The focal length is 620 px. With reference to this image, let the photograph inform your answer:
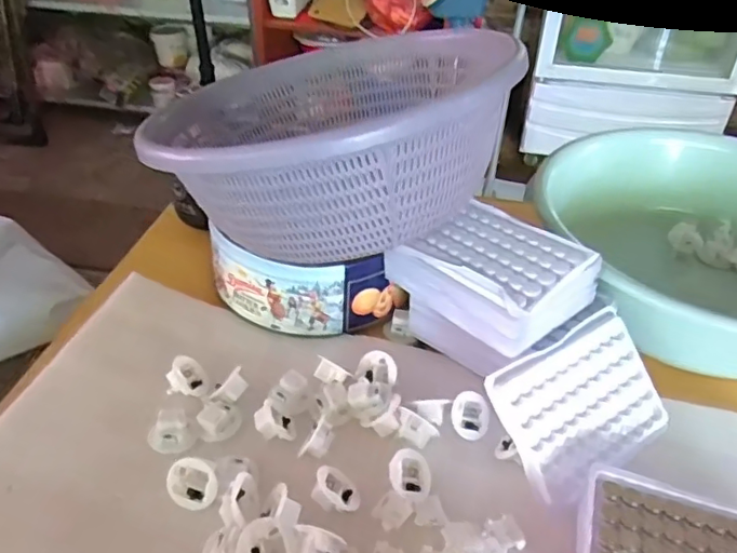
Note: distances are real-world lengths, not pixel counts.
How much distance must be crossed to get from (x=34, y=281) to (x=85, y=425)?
1249mm

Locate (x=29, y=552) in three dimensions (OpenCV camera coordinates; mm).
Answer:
(-189, 154, 346)

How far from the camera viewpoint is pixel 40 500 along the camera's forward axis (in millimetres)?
369

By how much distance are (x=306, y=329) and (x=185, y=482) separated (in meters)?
0.16

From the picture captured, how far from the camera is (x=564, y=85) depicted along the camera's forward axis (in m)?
1.93

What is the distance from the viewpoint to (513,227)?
470 millimetres

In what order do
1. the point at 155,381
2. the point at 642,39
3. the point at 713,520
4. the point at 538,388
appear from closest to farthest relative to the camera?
1. the point at 713,520
2. the point at 538,388
3. the point at 155,381
4. the point at 642,39

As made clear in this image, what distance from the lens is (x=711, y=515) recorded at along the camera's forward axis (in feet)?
1.16

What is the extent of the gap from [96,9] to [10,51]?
1.148 ft

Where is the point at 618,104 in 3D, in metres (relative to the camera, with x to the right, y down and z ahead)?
(0.798, -0.550, 1.981)

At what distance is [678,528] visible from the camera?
34.8cm

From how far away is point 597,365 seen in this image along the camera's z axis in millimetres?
430

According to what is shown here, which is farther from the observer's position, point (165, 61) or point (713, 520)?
point (165, 61)

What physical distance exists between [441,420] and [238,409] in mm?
145

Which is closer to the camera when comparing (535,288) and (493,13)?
(535,288)

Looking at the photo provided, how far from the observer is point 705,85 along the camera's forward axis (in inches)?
75.20

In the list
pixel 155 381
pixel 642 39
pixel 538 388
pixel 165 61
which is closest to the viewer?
pixel 538 388

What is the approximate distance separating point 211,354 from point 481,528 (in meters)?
0.23

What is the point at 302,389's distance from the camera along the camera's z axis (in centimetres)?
45.6

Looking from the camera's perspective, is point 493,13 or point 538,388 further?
point 493,13

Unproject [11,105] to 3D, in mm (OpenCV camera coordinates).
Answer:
(-1150, -552, 2000)

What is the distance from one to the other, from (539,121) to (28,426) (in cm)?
187.0

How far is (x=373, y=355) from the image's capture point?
465 mm
